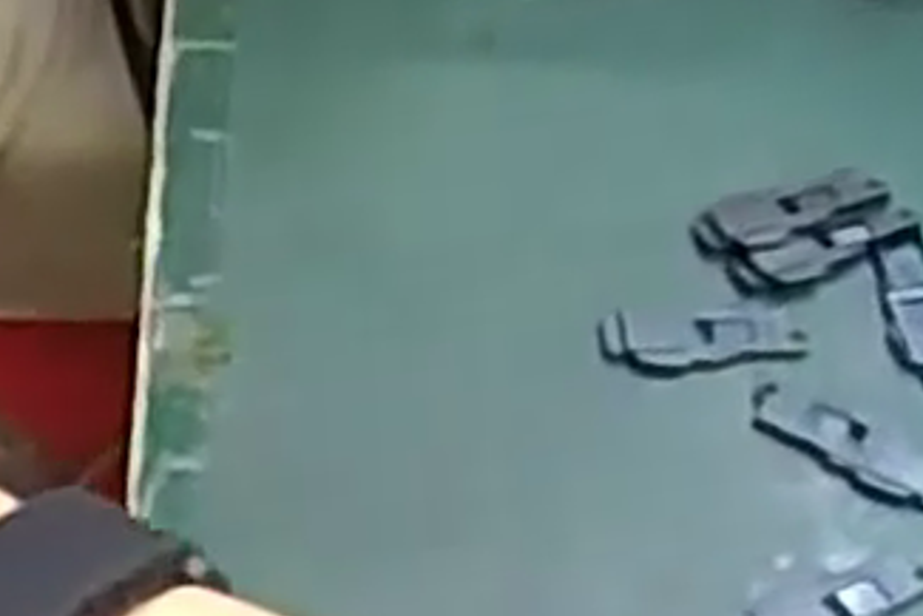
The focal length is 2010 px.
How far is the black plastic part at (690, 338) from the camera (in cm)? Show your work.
Endpoints: (598, 346), (807, 339)
True span ≈ 4.3 cm
Span in the image = √((807 - 598)² + (346 - 339)²) = 209 px
Depth = focal length · true span / span in the image = 2010 · 4.3 / 209 = 41.4 cm
